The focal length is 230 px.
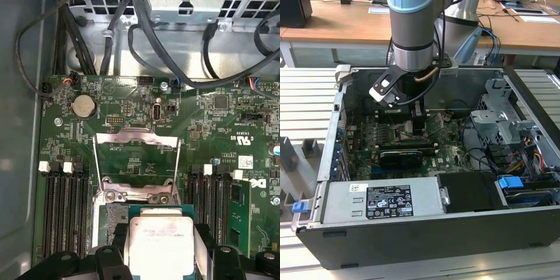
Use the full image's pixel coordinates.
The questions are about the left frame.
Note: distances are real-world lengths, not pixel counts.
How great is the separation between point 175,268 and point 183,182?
71mm

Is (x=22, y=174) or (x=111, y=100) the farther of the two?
(x=111, y=100)

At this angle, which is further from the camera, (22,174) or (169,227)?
(22,174)

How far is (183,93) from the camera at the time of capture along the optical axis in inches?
8.21

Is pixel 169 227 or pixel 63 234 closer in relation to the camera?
pixel 169 227

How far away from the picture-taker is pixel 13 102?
0.574 feet

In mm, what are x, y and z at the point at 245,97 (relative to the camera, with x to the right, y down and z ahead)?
(95, -38, 205)

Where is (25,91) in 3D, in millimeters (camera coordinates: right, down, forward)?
(-93, -40, 191)

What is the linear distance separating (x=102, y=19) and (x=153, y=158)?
14.7cm

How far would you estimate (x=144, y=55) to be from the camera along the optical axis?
22.7 centimetres

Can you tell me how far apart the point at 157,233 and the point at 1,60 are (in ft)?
0.516

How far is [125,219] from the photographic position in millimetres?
197

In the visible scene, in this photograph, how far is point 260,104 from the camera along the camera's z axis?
20.4 centimetres

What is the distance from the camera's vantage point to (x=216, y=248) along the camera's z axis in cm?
11.2

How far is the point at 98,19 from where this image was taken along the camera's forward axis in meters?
0.232

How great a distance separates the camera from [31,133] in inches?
7.98

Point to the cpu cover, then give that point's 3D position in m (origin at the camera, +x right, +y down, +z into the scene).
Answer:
(138, 138), at (-0.001, -0.001, 0.205)

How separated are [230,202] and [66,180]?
5.53 inches
